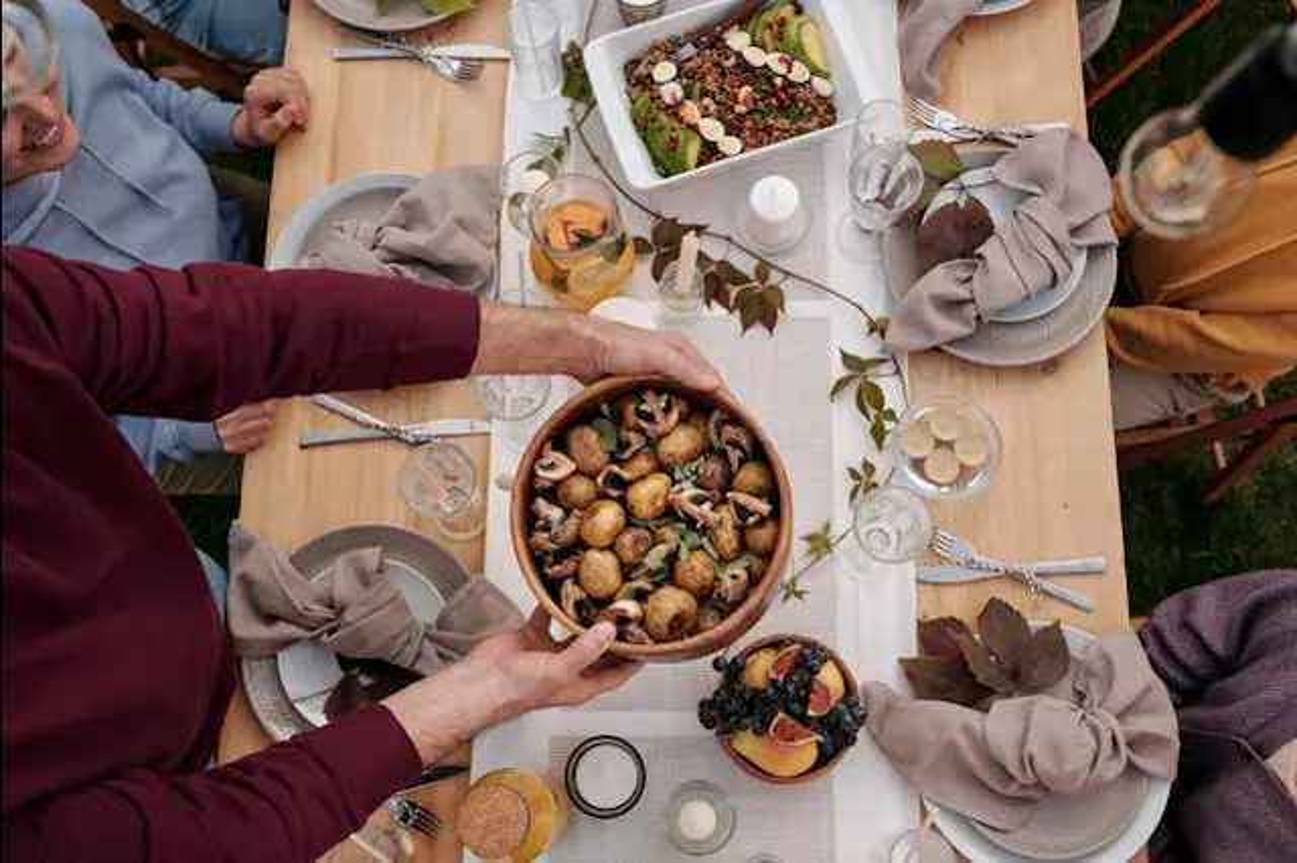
Would a 1.3 feet slot accommodate the stacked plate seen at (1028, 317) widthwise? (Y/N) -> Y
How much is the width of the wooden serving bowl seen at (756, 592)? -> 0.9 feet
Determine whether the small bowl of fruit seen at (785, 710) is wider than 1 foot. (Y/N) -> N
Please compute the straight-line distance between the wooden serving bowl seen at (756, 592) and the folded napkin on plate seen at (1034, 736). -> 1.3 feet
wondering how long the white dinner plate seen at (323, 663) is -> 0.7 feet
From the silver knife seen at (410, 430), how far is the small bowl of fruit seen at (785, 710)? -> 1.8 feet
How much distance separates the camera from the silver knife seen at (410, 430)? -> 6.7 feet
What distance is the wooden serving bowl seen at (756, 592) from the camera at? -> 5.5 feet
